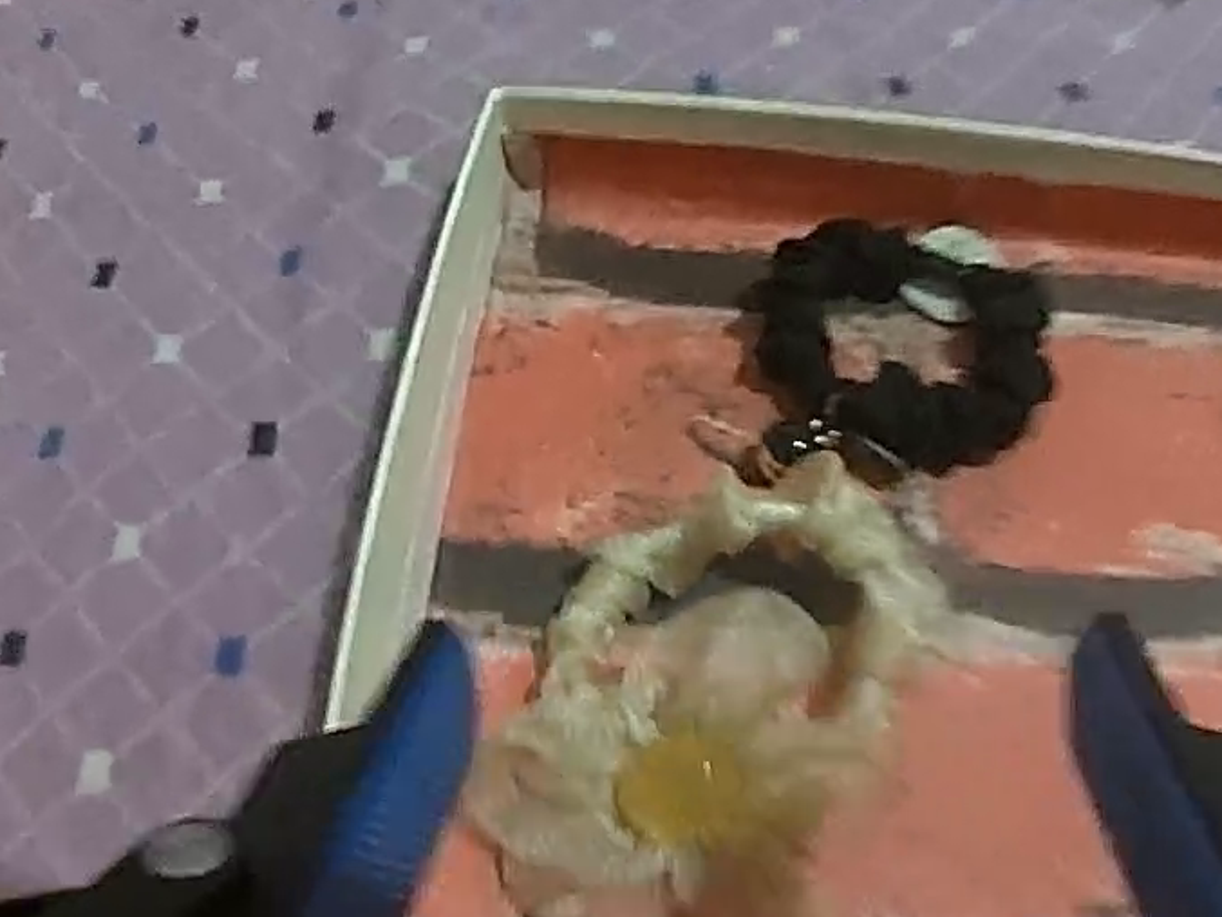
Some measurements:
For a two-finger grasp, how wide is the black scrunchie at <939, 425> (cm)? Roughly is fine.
That'd be about 7 centimeters.

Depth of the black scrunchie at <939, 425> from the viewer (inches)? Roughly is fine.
Maybe 9 inches.

